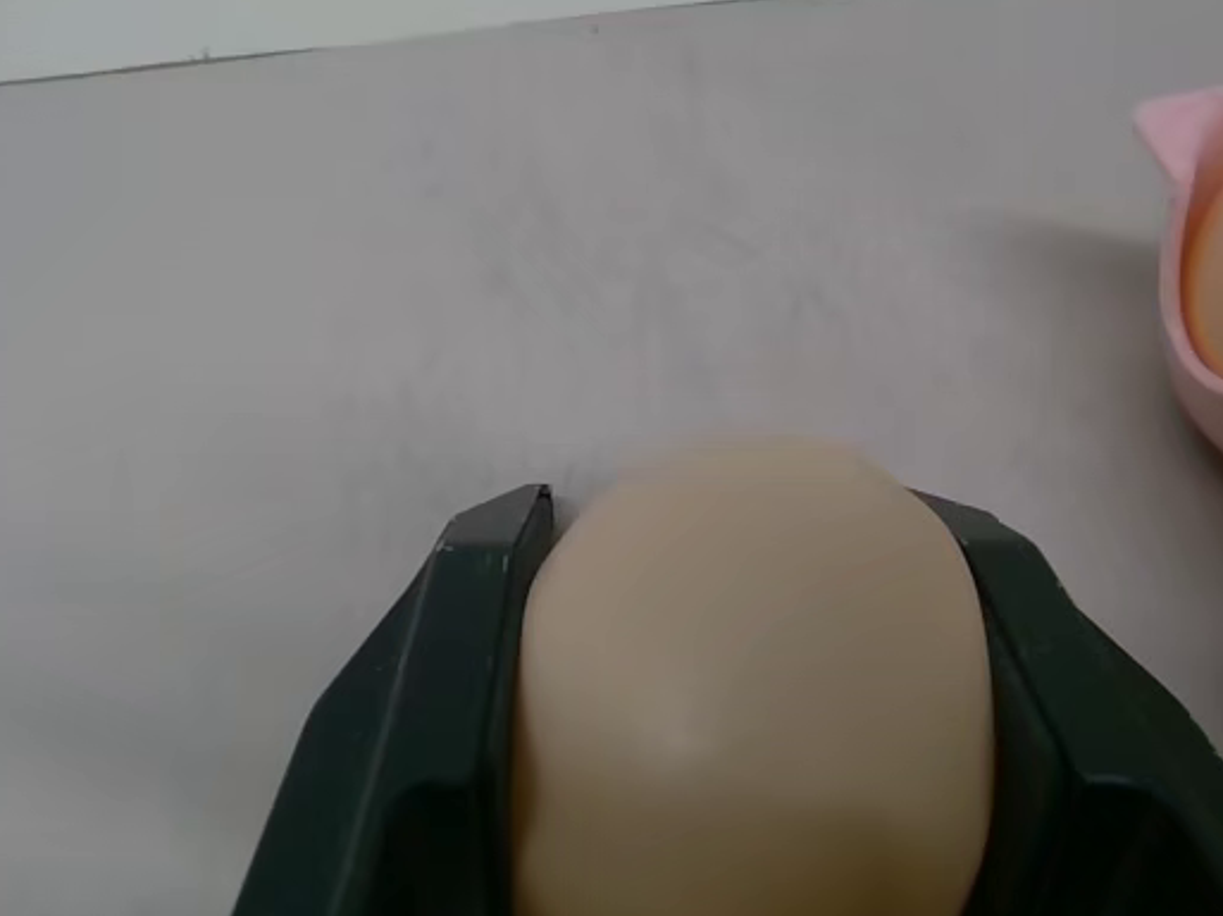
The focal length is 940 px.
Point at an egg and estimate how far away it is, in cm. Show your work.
Location: (752, 745)
Edge pixels: (516, 722), (990, 722)
Size in pixels = 990 - 516 = 474 px
Actual size ~ 3.4 cm
Depth = focal length * actual size / size in pixels = 940 * 3.4 / 474 = 6.7 cm
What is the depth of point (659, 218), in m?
0.129
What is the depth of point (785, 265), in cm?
12.4
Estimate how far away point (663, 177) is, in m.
0.132
